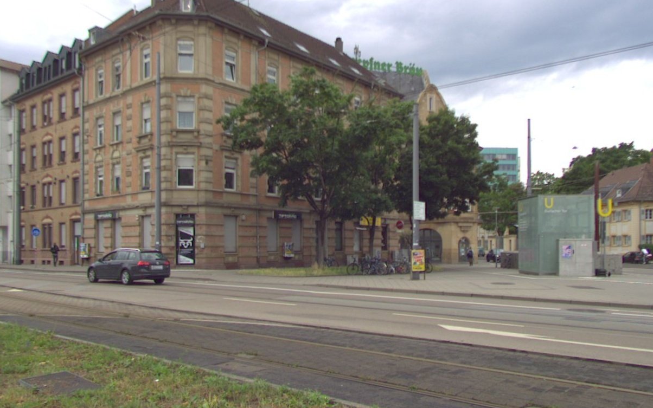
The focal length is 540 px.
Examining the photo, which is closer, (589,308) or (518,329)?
(518,329)

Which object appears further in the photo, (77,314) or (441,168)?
(441,168)

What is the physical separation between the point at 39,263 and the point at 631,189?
70168 mm

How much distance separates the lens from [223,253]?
113 feet

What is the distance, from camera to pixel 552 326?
10.6 m

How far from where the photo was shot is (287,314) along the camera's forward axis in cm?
1230

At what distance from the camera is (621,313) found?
1320 centimetres

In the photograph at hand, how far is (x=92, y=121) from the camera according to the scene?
39250 millimetres

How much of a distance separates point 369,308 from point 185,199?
71.5ft

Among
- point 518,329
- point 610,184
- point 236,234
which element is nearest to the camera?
point 518,329

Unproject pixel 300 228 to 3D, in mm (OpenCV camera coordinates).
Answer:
(-1978, 1841, 40756)

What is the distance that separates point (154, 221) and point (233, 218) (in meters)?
5.05

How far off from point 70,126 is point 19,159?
7905 mm

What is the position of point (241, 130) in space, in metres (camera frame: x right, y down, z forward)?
(-4.63, -3.86, 29.29)

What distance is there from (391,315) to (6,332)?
7.57m

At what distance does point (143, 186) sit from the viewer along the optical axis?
35.0 meters

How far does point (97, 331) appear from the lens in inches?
378

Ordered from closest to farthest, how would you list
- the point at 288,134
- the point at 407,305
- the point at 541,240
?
the point at 407,305 → the point at 288,134 → the point at 541,240

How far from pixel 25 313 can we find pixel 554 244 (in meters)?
24.9

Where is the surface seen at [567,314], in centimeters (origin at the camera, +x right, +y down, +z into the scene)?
(553, 248, 1249)

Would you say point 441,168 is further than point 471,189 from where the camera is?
No

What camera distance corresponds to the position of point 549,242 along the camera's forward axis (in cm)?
2822

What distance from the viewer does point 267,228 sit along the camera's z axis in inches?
1493
